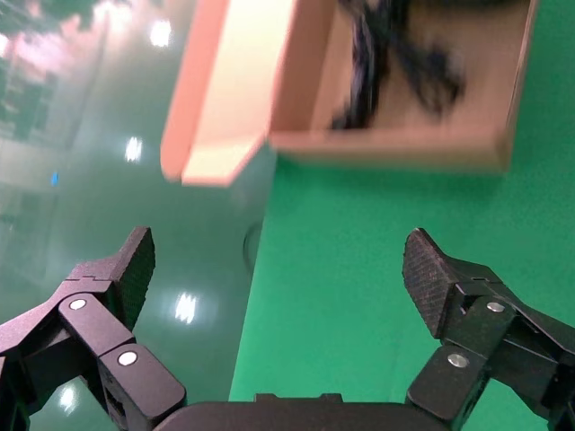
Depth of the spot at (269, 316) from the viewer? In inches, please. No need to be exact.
14 inches

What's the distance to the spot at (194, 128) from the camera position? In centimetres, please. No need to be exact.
43 centimetres

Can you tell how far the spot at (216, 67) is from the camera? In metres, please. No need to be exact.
0.43 metres

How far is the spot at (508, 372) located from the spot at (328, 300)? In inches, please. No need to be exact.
8 inches

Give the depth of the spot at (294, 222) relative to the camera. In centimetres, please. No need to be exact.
35 centimetres

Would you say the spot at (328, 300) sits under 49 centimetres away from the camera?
Yes

